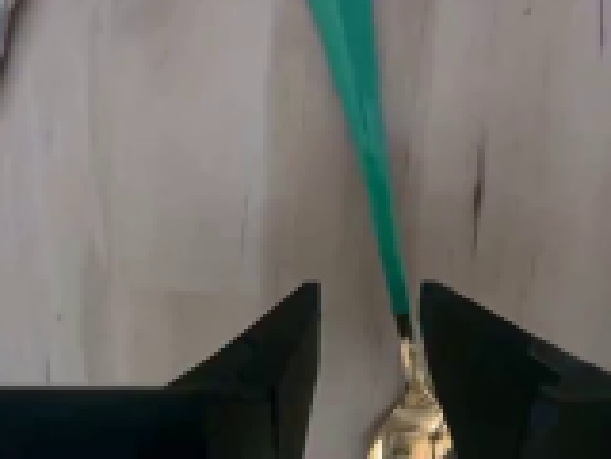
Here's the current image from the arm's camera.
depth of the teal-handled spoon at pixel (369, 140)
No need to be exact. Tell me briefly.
Estimated at 5 inches.
